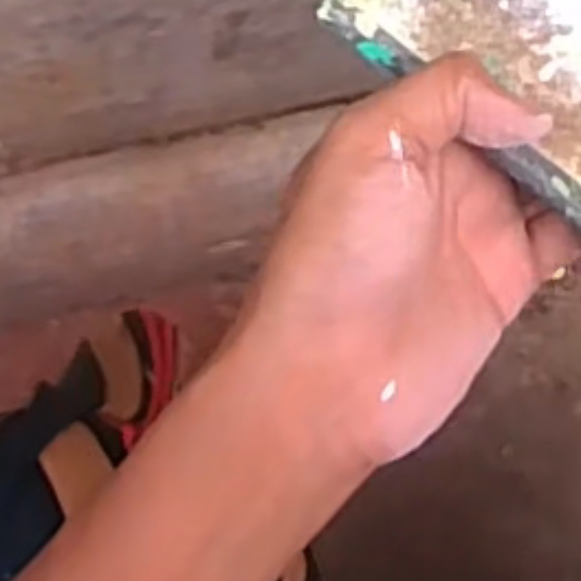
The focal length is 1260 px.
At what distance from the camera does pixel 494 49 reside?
32.6 cm

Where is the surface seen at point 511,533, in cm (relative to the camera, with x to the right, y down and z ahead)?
(13.0, 14.2, 74.6)

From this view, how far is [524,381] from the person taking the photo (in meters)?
0.766

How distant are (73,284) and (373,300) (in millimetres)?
442

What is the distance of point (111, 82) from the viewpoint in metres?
0.616

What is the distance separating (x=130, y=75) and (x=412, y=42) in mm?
314

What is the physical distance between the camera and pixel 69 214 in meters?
0.694

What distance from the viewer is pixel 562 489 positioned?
2.474 feet

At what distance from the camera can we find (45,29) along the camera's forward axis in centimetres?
53.9

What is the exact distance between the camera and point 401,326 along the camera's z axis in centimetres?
29.6

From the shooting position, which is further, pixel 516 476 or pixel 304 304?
pixel 516 476

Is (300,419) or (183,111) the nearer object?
(300,419)

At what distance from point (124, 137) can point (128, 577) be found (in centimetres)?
41.9

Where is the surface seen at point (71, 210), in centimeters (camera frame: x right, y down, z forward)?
(-12.0, -4.4, 69.3)

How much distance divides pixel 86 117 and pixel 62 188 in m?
0.052

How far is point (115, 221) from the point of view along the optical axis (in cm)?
70.6

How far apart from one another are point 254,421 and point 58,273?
0.426 m

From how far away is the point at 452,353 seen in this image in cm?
31.3

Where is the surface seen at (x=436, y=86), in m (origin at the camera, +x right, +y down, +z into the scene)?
(0.035, -0.049, 0.298)

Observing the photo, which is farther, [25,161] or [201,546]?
[25,161]

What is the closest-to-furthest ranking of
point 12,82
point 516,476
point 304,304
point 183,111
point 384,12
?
point 304,304 < point 384,12 < point 12,82 < point 183,111 < point 516,476

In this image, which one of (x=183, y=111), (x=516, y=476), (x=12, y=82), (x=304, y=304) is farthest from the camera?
(x=516, y=476)

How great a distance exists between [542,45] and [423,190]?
6.3 cm
